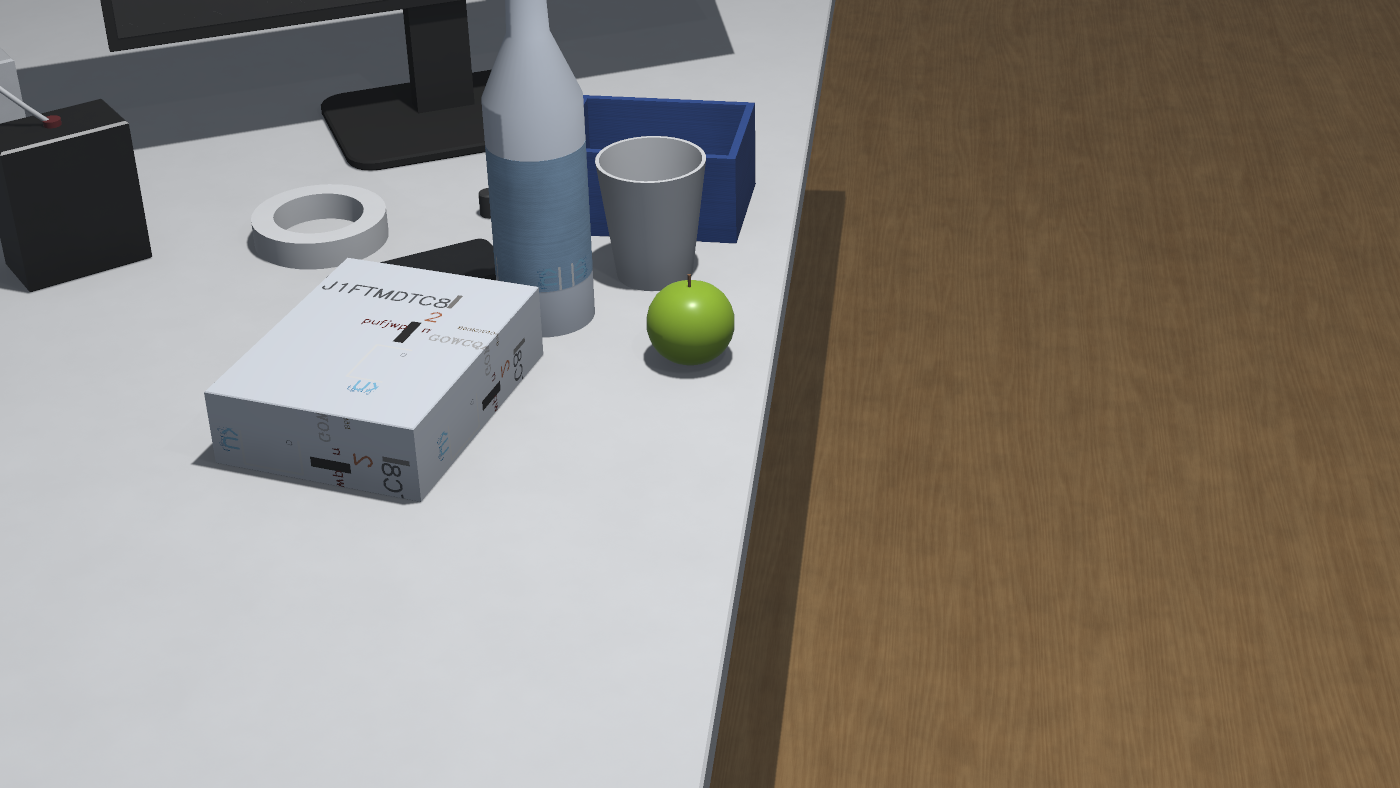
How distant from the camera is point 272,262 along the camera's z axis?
1.75m

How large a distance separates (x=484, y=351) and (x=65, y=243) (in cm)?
43.1

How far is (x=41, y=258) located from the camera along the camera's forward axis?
5.604 feet

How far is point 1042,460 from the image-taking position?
121.70 inches

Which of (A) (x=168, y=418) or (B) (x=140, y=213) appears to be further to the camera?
(B) (x=140, y=213)

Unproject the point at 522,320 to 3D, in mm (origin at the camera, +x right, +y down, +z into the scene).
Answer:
(-132, -55, 1561)

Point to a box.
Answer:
(376, 378)

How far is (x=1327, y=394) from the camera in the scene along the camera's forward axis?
127.23 inches

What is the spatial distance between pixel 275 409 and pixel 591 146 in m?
0.52

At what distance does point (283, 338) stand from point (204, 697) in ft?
1.11

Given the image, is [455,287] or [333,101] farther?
[333,101]

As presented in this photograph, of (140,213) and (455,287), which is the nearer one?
(455,287)

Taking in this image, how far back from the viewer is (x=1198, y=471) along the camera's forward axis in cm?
305.7

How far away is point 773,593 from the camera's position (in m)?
2.83

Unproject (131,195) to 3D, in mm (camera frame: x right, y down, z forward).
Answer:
(-468, -163, 1729)

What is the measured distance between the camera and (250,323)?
166.4cm

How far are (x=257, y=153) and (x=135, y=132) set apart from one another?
0.14 meters

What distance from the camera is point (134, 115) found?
2.02m
